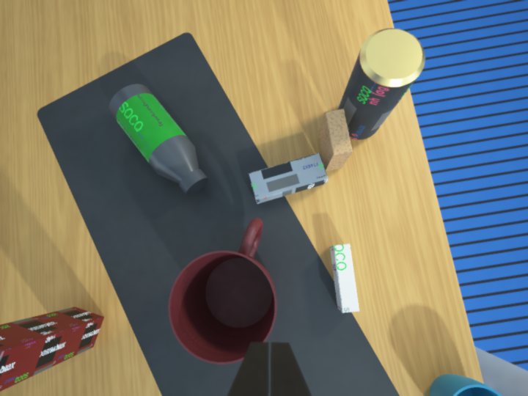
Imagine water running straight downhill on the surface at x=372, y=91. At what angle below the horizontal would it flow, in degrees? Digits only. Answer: 90
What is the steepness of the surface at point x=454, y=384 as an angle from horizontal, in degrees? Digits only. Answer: 86
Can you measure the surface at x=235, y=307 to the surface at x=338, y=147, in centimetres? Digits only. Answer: 20.6
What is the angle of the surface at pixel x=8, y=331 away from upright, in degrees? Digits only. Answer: 0
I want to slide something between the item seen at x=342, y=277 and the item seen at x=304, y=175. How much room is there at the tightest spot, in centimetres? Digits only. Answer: 7.0
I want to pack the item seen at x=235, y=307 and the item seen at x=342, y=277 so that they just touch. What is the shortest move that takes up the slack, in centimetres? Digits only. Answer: 6.6
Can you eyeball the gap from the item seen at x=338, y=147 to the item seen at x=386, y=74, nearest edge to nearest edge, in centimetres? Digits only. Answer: 0.5
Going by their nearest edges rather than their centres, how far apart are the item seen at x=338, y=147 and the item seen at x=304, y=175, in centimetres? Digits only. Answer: 0.4
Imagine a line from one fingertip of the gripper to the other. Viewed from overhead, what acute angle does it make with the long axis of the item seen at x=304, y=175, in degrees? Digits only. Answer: 16
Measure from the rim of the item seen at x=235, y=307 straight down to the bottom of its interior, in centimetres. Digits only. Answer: 10.7
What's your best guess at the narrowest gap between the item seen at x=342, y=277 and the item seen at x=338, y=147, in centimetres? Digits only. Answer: 8.7
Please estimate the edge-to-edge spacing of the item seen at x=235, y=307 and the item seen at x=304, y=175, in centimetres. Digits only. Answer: 3.2
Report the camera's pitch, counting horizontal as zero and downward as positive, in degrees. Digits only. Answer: 80
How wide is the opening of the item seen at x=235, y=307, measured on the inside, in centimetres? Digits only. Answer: 8.4
